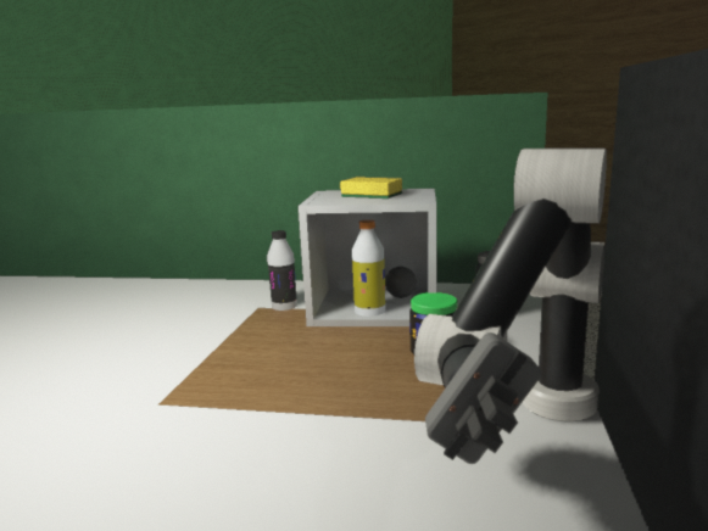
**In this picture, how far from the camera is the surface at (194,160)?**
157.7 cm

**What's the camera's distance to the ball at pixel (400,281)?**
116.2 cm

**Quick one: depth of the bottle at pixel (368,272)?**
107.9 cm

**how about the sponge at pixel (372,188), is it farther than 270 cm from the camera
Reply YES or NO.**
NO

